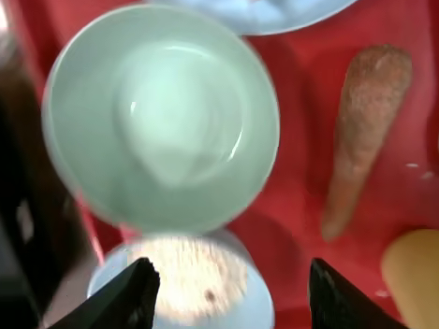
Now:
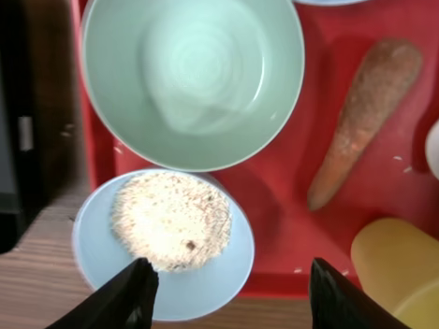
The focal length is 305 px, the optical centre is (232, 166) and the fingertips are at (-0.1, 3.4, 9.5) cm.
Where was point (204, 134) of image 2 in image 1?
[198, 183]
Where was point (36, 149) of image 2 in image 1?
[39, 232]
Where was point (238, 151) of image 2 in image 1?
[236, 196]
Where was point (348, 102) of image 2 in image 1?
[340, 123]
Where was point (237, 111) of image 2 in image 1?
[226, 153]
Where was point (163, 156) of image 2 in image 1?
[163, 218]
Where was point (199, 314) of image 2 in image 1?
out of view
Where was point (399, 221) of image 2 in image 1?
[430, 233]
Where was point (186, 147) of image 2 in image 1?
[184, 201]
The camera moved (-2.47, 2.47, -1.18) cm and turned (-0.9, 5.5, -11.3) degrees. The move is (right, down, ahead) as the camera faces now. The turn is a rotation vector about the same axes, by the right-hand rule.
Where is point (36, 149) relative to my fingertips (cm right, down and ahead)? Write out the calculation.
Match in image 1: (39, 232)
Lens distortion: small
With the camera's turn undone = (39, 232) rotated by (0.9, -5.5, 11.3) degrees = (-14, 187)
Disparity in x = -14 - 36 = -50 px
Pixels from centre = -14 - 232 = -246 px
Depth = (focal length * move right - pixels from centre * move ahead) / disparity = (305 * (-2.47) - (-246) * (-1.18)) / (-50) = (-753.35 - 290.28) / (-50) = -1043.63 / (-50) = 20.9 cm
Right of the camera: about -13.7 cm
Down from the camera: about -1.2 cm
Offset = (right, down, depth) - fingertips = (-13.7, -1.2, 20.9) - (-0.1, 3.4, 9.5) = (-13.6, -4.6, 11.4) cm
Between the fingers? no
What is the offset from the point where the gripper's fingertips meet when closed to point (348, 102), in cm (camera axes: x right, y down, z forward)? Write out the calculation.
Match in image 1: (340, 123)
Lens distortion: small
With the camera's turn undone = (340, 123) rotated by (0.9, -5.5, 11.3) degrees = (315, 138)
Disparity in y = 138 - 102 = 36 px
Pixels from centre = 138 - 166 = -28 px
Depth = (focal length * move down - pixels from centre * move ahead) / disparity = (305 * 2.47 - (-28) * (-1.18)) / 36 = (753.35 - 33.04) / 36 = 720.31 / 36 = 20.0 cm
Right of the camera = (x - centre x) * depth / focal length = (348 - 232) * 20.0 / 305 = 7.6 cm
Down from the camera = (y - centre y) * depth / focal length = (102 - 166) * 20.0 / 305 = -4.2 cm
Offset = (right, down, depth) - fingertips = (7.6, -4.2, 20.0) - (-0.1, 3.4, 9.5) = (7.7, -7.6, 10.5) cm
Between the fingers? no
